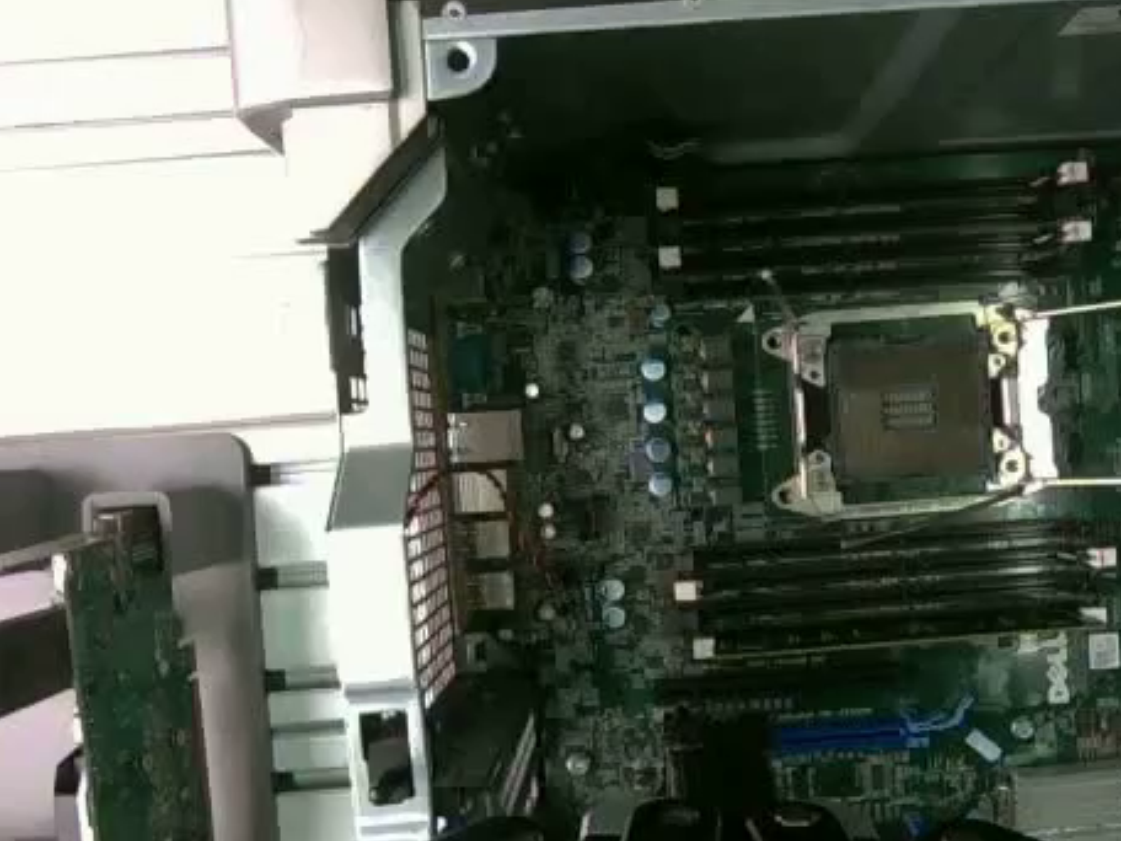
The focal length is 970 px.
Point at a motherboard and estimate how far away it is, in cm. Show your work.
Location: (873, 475)
Opposite edges: (868, 162), (886, 828)
Span in the image = √((886 - 868)² + (828 - 162)²) = 666 px
Physical span ≈ 24.3 cm
Distance from the camera = focal length × physical span / span in the image = 970 × 24.3 / 666 = 35.4 cm
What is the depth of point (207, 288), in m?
0.365
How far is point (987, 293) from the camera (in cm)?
34.9
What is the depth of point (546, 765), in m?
0.353
